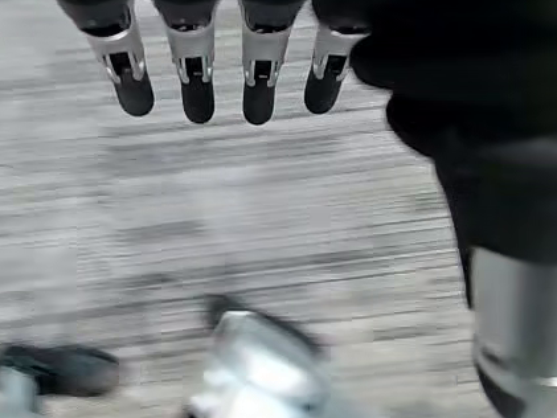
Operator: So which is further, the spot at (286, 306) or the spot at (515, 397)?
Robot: The spot at (286, 306)
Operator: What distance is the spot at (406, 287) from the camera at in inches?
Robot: ~25.5 in
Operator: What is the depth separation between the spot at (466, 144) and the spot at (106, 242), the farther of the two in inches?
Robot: ~20.6 in
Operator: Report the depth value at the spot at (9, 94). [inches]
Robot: ~22.8 in
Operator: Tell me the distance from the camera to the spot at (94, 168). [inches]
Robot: ~23.3 in
